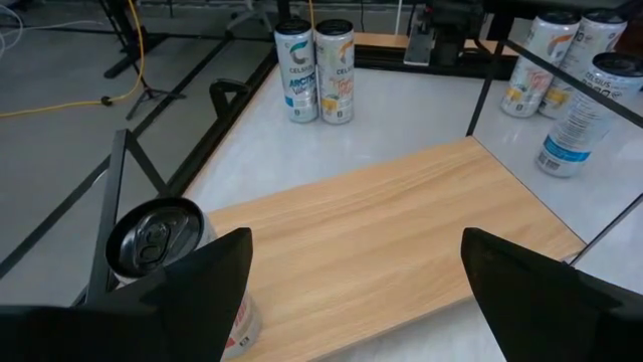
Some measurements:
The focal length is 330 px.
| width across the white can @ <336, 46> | 5.3 cm |
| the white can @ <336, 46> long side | 16.1 cm |
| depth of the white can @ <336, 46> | 46.6 cm |
